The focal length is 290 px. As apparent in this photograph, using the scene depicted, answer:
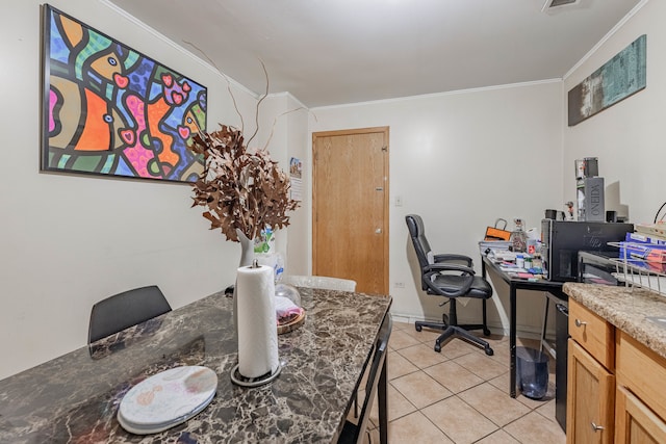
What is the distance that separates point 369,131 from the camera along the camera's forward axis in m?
3.18

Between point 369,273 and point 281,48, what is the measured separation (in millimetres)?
2299

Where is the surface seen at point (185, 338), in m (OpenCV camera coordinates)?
(-0.52, 0.41, 1.02)

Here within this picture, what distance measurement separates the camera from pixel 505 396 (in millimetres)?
1868

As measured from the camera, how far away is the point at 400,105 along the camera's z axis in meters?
3.08

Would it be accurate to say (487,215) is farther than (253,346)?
Yes

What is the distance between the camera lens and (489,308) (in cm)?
283

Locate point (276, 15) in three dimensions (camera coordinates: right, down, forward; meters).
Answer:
(-0.34, -1.25, 1.75)

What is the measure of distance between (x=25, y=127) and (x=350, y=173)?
2.52 metres

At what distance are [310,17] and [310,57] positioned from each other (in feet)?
1.64

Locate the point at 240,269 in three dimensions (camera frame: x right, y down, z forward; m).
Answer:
(-0.24, 0.12, 0.75)

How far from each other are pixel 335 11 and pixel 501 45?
124 cm

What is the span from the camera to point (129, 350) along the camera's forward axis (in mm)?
938

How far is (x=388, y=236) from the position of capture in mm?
3152

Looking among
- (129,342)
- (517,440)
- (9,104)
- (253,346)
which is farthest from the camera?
(517,440)

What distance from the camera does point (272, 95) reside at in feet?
9.77

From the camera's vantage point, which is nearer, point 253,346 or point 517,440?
point 253,346

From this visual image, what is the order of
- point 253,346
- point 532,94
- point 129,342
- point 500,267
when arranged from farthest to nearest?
point 532,94, point 500,267, point 129,342, point 253,346

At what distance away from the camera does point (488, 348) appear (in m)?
2.39

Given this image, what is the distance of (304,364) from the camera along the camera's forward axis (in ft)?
2.80

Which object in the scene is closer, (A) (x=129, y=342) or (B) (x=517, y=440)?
(A) (x=129, y=342)

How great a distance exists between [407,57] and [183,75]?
1690 mm

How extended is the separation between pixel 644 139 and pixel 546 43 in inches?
36.6
